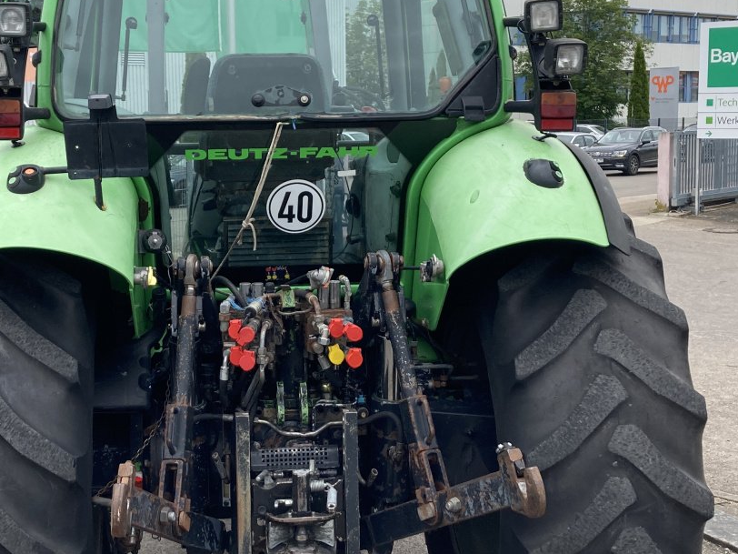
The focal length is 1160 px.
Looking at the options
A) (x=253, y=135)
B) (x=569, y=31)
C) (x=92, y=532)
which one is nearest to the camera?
(x=92, y=532)

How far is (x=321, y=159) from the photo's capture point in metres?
3.64

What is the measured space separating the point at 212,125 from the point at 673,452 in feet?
5.29

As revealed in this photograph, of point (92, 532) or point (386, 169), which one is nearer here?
point (92, 532)

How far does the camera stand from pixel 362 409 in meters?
3.25

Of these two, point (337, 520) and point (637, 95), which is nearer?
point (337, 520)

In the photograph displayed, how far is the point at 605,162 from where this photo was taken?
33.0 m

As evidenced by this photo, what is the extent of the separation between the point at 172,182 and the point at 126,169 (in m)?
0.63

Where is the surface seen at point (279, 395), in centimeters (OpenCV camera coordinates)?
(-26, 34, 334)

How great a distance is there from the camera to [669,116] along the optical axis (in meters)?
52.3

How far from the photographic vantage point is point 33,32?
3456 millimetres

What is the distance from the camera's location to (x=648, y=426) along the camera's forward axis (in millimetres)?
2994

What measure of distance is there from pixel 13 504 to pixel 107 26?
1626mm

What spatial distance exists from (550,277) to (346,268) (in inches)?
34.6

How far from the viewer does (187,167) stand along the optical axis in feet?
12.0

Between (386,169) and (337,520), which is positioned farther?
(386,169)

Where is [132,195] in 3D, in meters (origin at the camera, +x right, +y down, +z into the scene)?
(-0.70, -0.24, 3.37)

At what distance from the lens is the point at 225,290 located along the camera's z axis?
11.6 ft

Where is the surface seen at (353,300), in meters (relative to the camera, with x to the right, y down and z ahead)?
(-0.05, 0.07, 3.49)

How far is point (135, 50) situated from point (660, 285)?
1772 mm

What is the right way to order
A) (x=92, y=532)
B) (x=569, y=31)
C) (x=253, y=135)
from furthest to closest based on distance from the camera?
1. (x=569, y=31)
2. (x=253, y=135)
3. (x=92, y=532)

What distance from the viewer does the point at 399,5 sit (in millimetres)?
3852

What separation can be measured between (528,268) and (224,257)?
100 centimetres
